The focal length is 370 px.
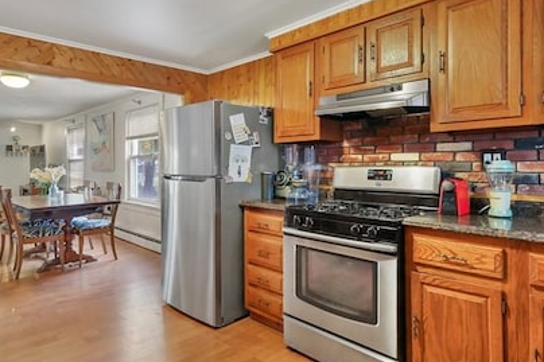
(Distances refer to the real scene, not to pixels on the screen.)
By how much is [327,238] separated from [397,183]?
0.65m

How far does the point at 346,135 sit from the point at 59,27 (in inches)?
95.9

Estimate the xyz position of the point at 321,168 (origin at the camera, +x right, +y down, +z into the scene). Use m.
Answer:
(0.40, -0.10, 3.06)

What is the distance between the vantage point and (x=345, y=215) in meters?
2.10

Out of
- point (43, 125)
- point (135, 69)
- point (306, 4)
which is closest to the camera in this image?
point (306, 4)

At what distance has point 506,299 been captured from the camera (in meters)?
1.64

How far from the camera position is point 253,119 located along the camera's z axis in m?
2.95

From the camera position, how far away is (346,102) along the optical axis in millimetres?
2445

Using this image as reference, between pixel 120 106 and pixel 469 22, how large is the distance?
17.6 ft

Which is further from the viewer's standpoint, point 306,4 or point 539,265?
point 306,4

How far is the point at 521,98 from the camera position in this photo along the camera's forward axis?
6.10 feet

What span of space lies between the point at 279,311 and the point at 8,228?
12.0ft

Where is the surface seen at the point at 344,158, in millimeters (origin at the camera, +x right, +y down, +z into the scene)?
(562, -184, 2922)

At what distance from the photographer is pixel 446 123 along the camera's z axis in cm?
211

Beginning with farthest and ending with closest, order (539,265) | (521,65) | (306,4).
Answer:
(306,4), (521,65), (539,265)

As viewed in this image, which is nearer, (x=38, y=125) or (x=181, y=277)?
(x=181, y=277)

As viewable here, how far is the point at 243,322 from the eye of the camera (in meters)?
2.89

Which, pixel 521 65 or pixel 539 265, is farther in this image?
pixel 521 65

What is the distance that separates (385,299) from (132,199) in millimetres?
4723

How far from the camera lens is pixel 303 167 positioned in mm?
3113

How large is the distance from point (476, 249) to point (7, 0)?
10.4ft

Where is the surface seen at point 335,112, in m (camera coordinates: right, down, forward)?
(0.42, -0.46, 2.48)

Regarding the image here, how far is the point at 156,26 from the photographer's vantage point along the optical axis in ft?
9.50
